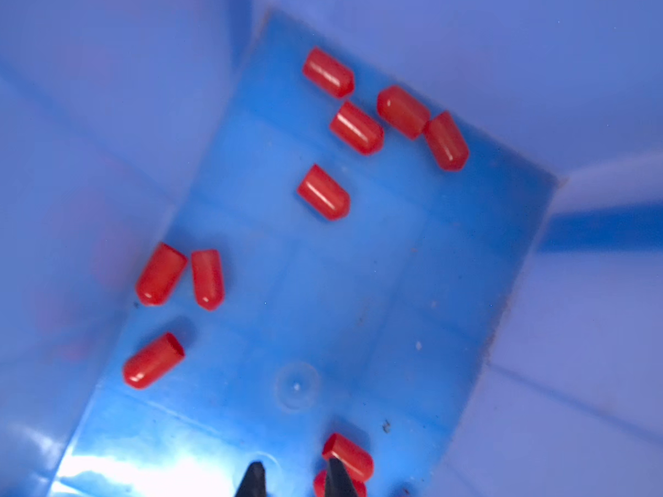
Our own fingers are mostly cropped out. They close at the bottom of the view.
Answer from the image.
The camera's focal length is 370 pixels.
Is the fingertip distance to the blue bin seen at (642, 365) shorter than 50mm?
no

